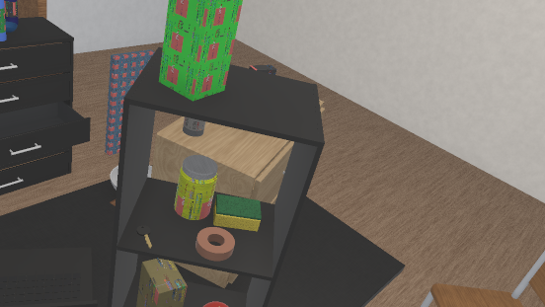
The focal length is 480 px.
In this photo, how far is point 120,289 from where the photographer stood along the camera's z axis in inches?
38.27

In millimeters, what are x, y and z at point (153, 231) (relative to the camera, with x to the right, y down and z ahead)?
(-220, 143, 874)

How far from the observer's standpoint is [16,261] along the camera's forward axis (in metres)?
1.084

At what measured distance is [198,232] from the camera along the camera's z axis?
902 millimetres

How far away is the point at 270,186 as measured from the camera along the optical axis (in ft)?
3.744

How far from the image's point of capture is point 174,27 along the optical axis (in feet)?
2.274

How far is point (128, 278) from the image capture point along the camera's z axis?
105.5 centimetres

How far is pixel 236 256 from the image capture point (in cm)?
87.3

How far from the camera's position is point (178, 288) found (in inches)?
36.20

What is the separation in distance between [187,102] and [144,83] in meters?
0.077

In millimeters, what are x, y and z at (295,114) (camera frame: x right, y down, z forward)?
(35, -62, 768)

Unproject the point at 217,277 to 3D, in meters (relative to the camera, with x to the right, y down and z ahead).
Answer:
(-0.137, 0.308, 1.179)

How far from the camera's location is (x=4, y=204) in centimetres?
248.9
